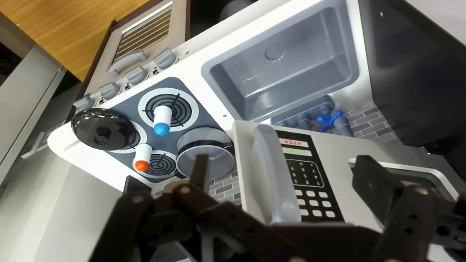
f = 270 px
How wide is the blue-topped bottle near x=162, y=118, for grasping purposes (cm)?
That'd be about 3.3 cm.
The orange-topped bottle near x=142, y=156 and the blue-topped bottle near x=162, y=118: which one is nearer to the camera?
The blue-topped bottle sits closer.
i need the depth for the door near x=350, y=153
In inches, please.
Looks like 11.9 in.
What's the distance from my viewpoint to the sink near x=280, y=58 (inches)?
Maybe 21.5 in.
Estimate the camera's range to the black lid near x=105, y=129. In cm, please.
It's about 53.9 cm away.
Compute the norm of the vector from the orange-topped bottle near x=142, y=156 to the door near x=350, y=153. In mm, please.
Estimated: 432 mm.
